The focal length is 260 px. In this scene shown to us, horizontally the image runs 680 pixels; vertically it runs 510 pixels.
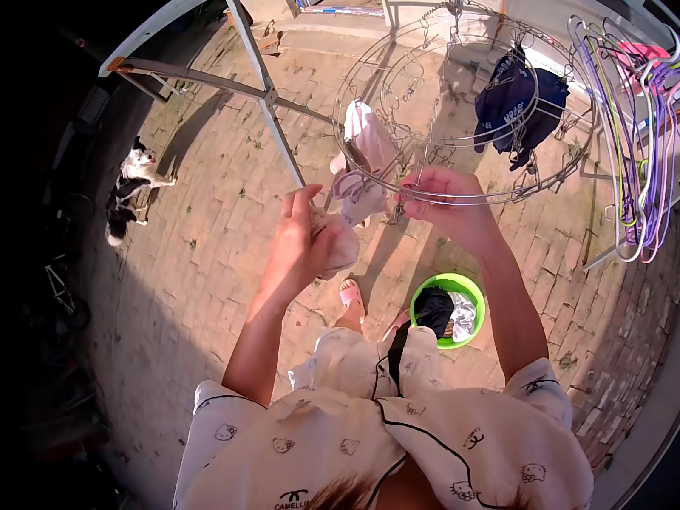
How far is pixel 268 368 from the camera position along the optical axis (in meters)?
0.304

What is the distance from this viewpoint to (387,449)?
0.185 metres

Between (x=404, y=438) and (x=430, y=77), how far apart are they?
1806 mm

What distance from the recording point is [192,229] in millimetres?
1712

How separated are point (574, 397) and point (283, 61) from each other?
312.2cm

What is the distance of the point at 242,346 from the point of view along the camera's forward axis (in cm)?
28.6

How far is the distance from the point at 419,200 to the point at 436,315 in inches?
40.63

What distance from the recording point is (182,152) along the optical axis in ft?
5.996

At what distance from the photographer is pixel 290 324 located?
1.433 metres

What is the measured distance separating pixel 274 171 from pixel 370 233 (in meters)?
0.751

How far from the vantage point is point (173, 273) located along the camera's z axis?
1.724m

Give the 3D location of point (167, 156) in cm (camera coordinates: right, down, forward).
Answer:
(-160.4, -87.9, 187.5)

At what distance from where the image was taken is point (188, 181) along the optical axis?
178.5 centimetres

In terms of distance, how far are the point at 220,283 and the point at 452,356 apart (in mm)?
1530

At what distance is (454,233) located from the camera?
0.806 feet

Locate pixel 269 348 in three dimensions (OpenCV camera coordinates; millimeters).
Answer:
(-87, 112, 293)

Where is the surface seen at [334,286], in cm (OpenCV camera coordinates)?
(-2.8, 17.0, 141.2)
